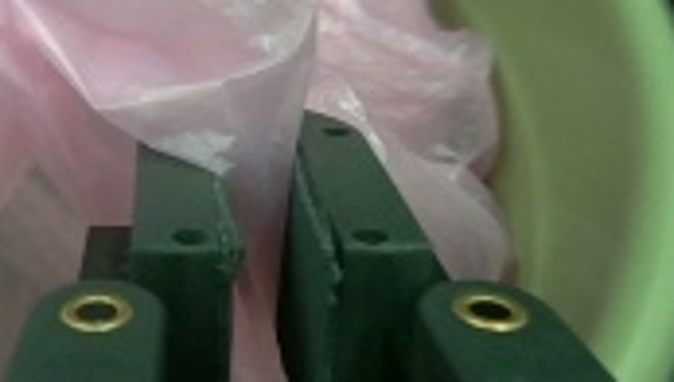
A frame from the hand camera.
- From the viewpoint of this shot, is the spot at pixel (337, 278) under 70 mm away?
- nope
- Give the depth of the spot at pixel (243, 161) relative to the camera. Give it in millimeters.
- 108 mm
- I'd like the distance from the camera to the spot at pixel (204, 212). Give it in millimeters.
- 90 mm
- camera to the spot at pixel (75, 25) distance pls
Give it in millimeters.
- 119 mm
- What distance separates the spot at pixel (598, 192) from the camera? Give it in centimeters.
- 12.9 cm
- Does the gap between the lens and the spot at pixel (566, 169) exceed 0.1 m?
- yep
